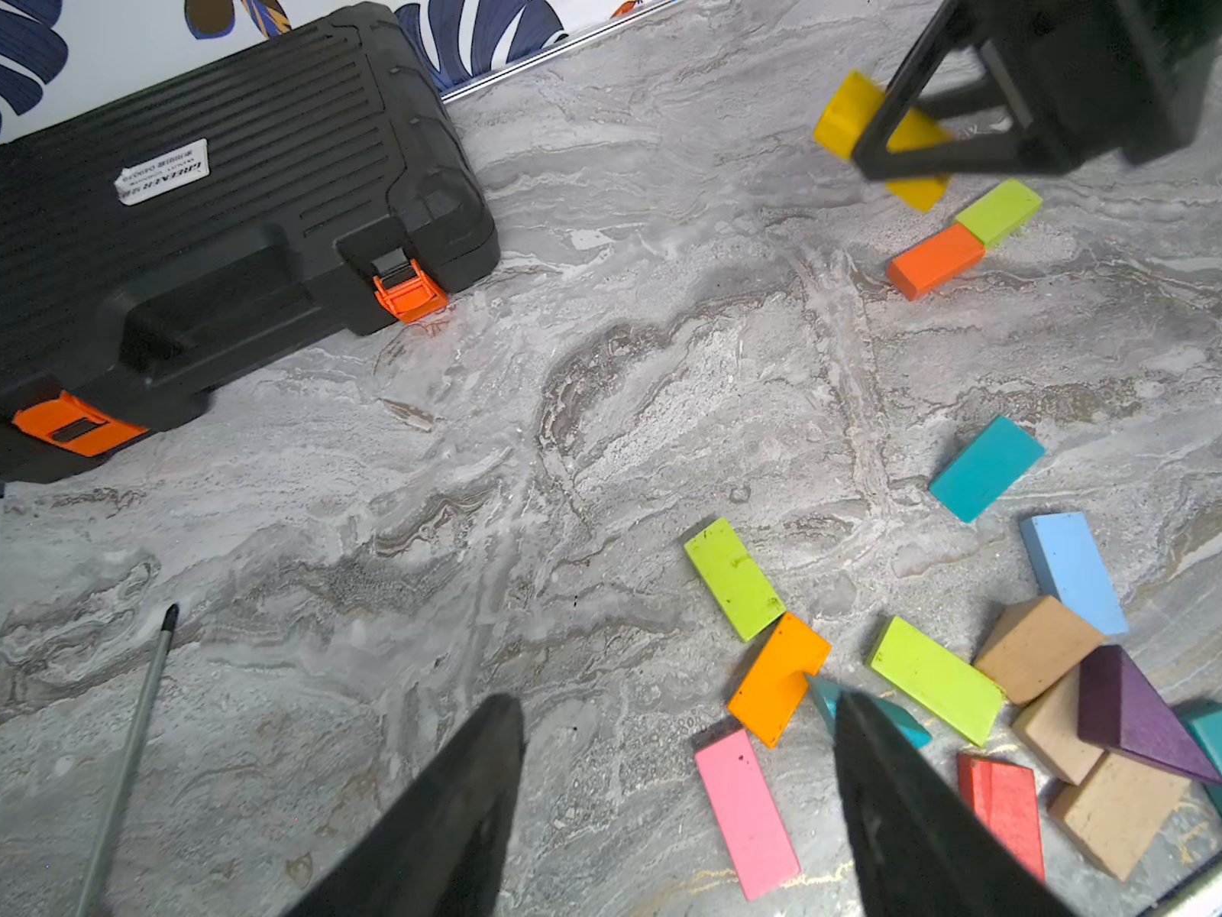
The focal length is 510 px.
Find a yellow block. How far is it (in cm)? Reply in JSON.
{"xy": [850, 112], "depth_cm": 23.0}
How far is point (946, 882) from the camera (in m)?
0.06
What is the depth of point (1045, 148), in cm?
18.7
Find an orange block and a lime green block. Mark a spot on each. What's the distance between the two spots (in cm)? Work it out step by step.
Orange block: pixel (793, 654), depth ≈ 27.5 cm
Lime green block: pixel (911, 660), depth ≈ 26.9 cm
Difference across the image ≈ 6.1 cm
Depth difference = 27.5 - 26.9 = 0.6 cm
Straight-line distance = √(difference across the image² + depth difference²) = √(6.1² + 0.6²) = 6.1 cm
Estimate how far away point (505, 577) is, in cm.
31.9
